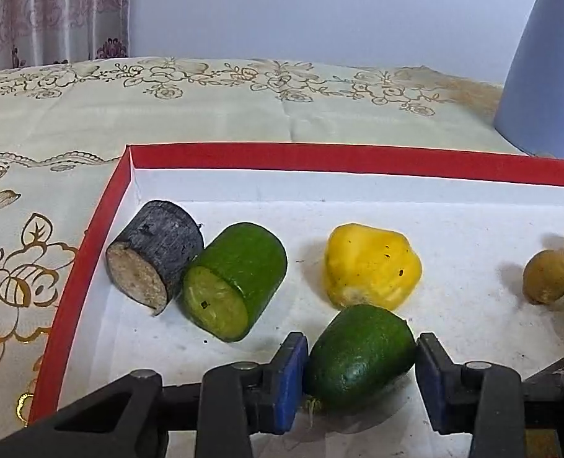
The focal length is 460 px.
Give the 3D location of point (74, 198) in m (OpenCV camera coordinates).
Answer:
(-0.125, -0.018, 0.257)

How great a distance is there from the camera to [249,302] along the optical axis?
16.8 centimetres

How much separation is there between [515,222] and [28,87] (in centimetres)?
45.2

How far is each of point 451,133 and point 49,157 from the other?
32.8 cm

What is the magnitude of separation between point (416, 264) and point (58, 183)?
21.9 cm

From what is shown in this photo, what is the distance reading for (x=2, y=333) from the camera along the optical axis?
172mm

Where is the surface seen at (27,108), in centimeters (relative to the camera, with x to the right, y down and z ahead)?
(-23.4, -10.6, 36.5)

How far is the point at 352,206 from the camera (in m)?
0.264

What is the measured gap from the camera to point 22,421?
0.463 ft

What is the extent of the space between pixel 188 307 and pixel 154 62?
36.9 cm

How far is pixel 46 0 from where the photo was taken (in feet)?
2.962

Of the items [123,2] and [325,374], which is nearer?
[325,374]

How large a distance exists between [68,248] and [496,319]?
0.214 metres

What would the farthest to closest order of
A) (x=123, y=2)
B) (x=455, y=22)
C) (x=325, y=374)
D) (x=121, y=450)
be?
(x=123, y=2) > (x=455, y=22) > (x=325, y=374) > (x=121, y=450)

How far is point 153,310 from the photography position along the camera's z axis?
0.190 meters

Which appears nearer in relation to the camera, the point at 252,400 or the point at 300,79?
the point at 252,400

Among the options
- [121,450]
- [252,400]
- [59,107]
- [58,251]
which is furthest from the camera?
[59,107]

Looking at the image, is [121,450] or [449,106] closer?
[121,450]

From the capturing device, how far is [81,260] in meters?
0.169

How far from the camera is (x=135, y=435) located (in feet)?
0.232

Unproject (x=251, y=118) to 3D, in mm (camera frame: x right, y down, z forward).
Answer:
(-26, -89, 369)

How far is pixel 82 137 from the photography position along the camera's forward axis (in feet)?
1.052

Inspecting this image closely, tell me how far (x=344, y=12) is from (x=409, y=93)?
0.594m
